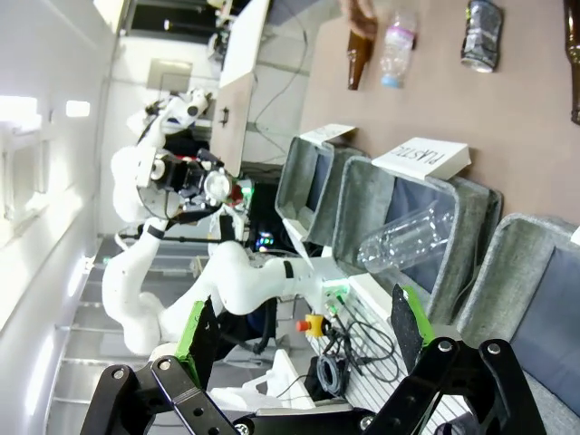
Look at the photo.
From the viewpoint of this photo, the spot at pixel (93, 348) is 299 cm away.
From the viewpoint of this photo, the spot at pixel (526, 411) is 6 cm away.
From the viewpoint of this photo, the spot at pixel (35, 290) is 235 cm away.
